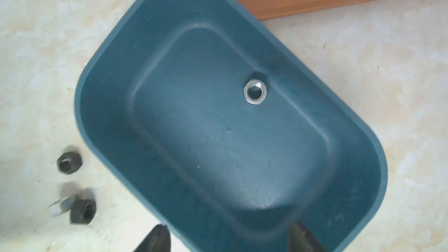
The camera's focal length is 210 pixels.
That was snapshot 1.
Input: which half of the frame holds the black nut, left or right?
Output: left
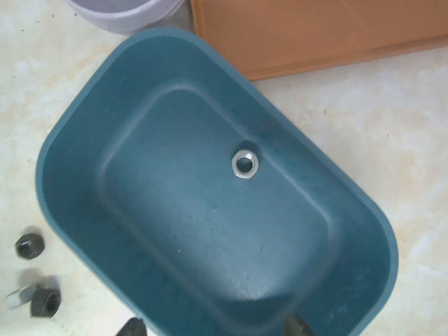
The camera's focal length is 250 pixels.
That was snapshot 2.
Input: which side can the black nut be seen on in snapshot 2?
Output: left
